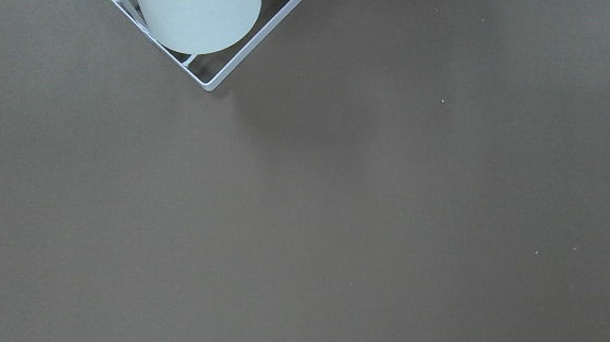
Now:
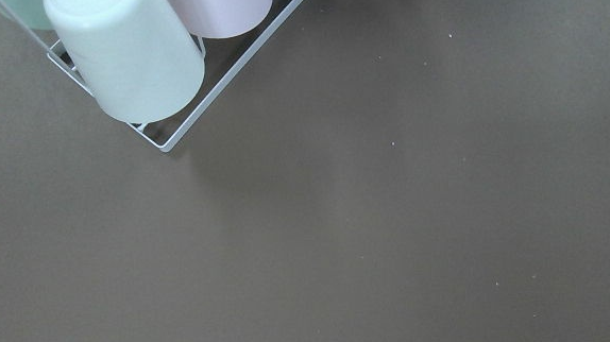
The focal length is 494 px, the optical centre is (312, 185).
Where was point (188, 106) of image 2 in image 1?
[238, 43]
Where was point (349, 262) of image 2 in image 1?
[387, 218]
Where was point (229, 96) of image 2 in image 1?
[276, 38]
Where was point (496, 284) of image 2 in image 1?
[535, 252]
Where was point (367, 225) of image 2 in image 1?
[408, 182]
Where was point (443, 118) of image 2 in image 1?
[496, 78]
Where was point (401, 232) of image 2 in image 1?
[442, 191]
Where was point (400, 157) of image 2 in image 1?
[448, 115]
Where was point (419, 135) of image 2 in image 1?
[470, 94]
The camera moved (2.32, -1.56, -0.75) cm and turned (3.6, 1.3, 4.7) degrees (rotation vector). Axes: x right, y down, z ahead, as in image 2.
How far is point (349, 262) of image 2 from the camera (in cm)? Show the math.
In image 1: (387, 218)
Lens distortion: small
Corrected for the turn = (387, 218) rotated by (-3.6, -1.3, -4.7) degrees = (380, 243)
Parallax in x = 380 - 349 = 31 px
Pixels from centre = 380 - 312 = 68 px
Depth = (focal length × move right - pixels from centre × move ahead) / parallax = (494 × 2.32 - 68 × (-0.75)) / 31 = (1146.08 - (-51)) / 31 = 1197.08 / 31 = 38.6 cm
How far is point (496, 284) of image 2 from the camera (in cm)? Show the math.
In image 1: (535, 252)
Lens distortion: small
Corrected for the turn = (535, 252) rotated by (-3.6, -1.3, -4.7) degrees = (530, 265)
Parallax in x = 530 - 496 = 34 px
Pixels from centre = 530 - 312 = 218 px
Depth = (focal length × move right - pixels from centre × move ahead) / parallax = (494 × 2.32 - 218 × (-0.75)) / 34 = (1146.08 - (-163.5)) / 34 = 1309.58 / 34 = 38.5 cm
